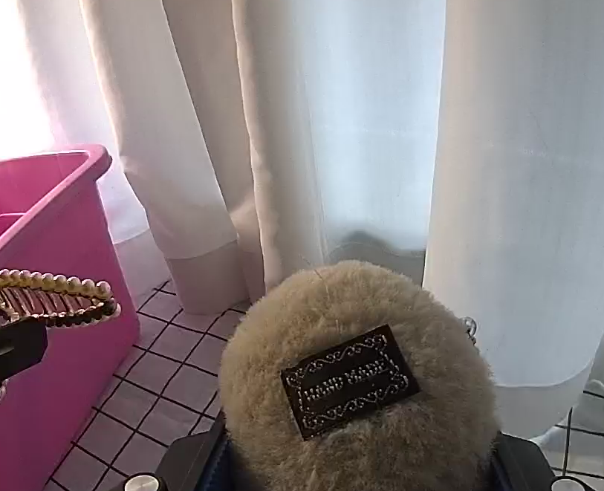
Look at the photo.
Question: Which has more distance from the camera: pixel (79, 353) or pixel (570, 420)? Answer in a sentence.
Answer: Given pixel (570, 420) and pixel (79, 353), the farther one from the lens is pixel (79, 353).

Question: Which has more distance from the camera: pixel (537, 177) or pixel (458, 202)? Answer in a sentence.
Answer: Given pixel (458, 202) and pixel (537, 177), the farther one from the lens is pixel (458, 202).

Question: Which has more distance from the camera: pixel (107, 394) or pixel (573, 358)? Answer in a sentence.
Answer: Given pixel (573, 358) and pixel (107, 394), the farther one from the lens is pixel (107, 394).

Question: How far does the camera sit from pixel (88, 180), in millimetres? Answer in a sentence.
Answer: Pixel (88, 180) lies at roughly 305 millimetres from the camera.

